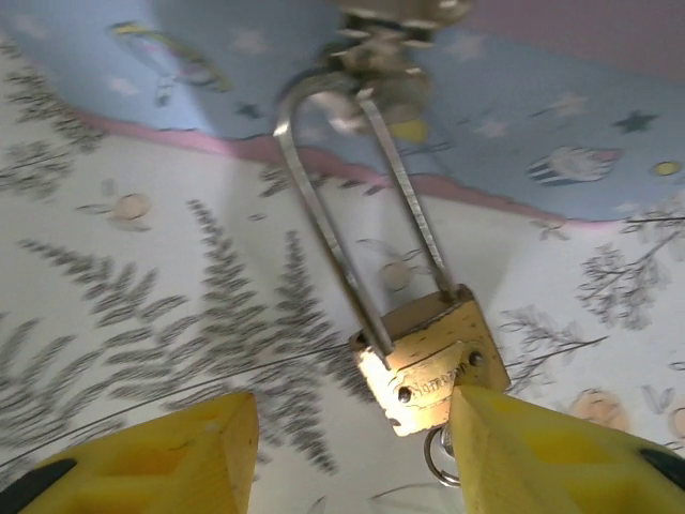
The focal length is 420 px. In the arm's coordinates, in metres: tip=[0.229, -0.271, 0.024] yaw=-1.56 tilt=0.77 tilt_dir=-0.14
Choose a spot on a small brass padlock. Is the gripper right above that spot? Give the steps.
Small brass padlock: pixel (428, 359)
Spot straight below the gripper: (348, 408)
Offset right in the picture ~ 0.015 m
Offset up in the picture ~ 0.011 m
Picture right, in the arm's axes = (cos(yaw), sin(yaw)) = (cos(-1.56), sin(-1.56)) = (0.011, -1.000)
Picture up, in the arm's axes = (-sin(yaw), cos(yaw)) = (1.000, 0.011)
Move = offset right * picture right + offset up * picture up = 0.015 * (0.011, -1.000) + 0.011 * (1.000, 0.011) = (0.011, -0.015) m
Target = tip + move = (0.229, -0.271) + (0.011, -0.015) = (0.240, -0.286) m
Distance to move = sqrt(0.011**2 + (-0.015)**2) = 0.019 m
Lined up (within 0.02 m)? 0.019 < 0.02, so yes
